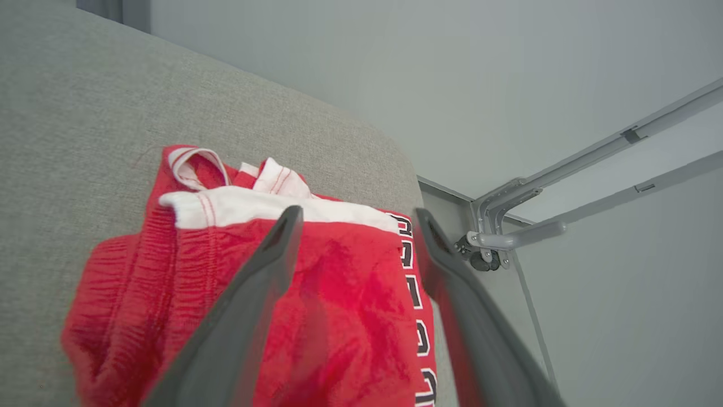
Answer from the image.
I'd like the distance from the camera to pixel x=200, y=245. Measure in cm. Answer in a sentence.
Pixel x=200, y=245 has a depth from the camera of 12.5 cm.
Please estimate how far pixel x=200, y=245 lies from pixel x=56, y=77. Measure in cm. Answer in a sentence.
A straight line from pixel x=200, y=245 to pixel x=56, y=77 would be 16.2 cm long.
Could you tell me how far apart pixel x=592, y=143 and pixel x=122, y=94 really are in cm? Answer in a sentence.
In the real scene, pixel x=592, y=143 and pixel x=122, y=94 are separated by 95.3 cm, point to point.
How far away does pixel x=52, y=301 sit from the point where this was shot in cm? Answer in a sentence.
The picture puts pixel x=52, y=301 at a depth of 12.2 cm.
